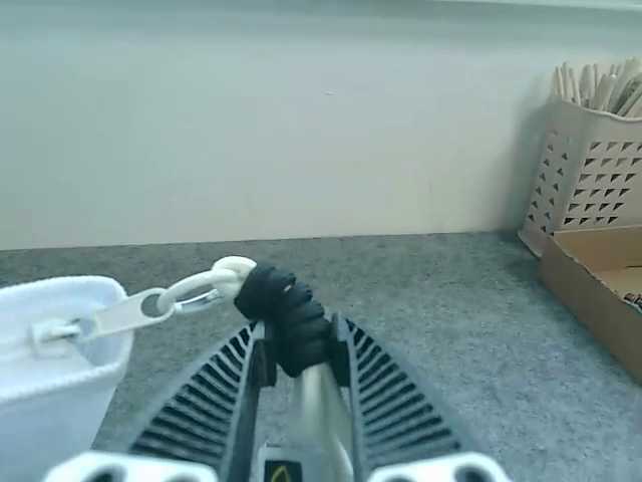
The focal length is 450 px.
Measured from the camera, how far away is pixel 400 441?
82 millimetres

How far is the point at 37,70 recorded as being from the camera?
1.313ft

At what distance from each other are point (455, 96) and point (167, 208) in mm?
338

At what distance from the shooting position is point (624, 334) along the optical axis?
40.4 centimetres

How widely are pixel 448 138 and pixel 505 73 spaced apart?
0.287 ft

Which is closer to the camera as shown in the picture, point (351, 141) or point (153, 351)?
point (153, 351)

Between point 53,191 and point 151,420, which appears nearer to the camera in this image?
point 151,420

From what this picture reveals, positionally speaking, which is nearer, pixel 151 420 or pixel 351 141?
pixel 151 420

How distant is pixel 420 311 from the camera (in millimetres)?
438

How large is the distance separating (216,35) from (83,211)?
0.229 m

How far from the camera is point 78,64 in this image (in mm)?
404

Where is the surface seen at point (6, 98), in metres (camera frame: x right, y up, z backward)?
(-0.295, 0.129, -0.407)

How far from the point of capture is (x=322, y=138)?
1.605 feet

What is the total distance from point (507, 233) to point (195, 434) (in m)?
0.559

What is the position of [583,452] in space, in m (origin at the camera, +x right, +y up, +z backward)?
(0.178, -0.150, -0.321)

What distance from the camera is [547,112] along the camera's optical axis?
533 millimetres

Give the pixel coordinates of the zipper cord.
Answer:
[275,296]

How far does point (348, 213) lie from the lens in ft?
1.795
